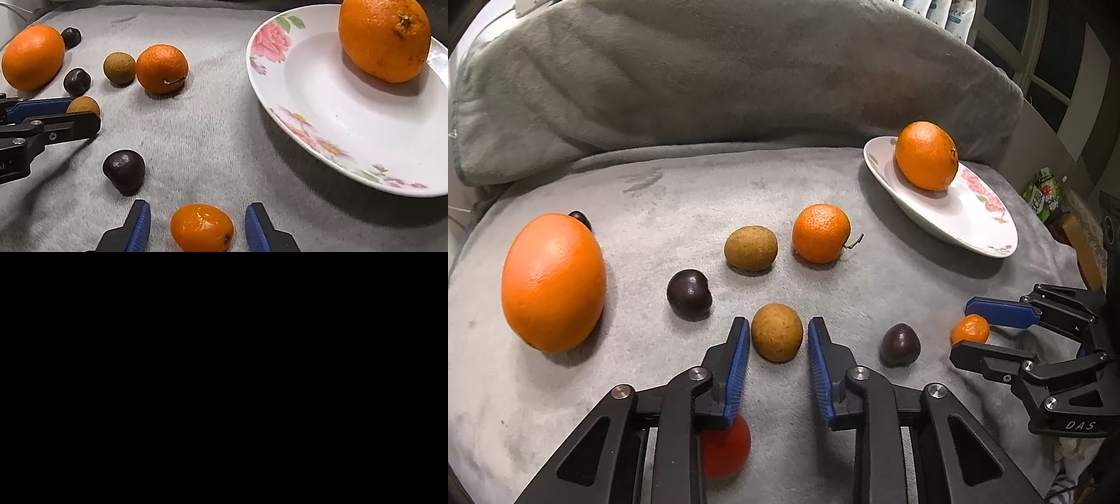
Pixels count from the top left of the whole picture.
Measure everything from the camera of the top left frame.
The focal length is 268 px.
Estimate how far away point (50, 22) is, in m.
0.362
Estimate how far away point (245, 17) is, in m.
0.245
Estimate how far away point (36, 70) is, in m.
0.223
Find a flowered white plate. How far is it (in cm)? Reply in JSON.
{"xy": [324, 127], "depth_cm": 13.7}
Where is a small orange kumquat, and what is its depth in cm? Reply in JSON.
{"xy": [202, 230], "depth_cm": 10.8}
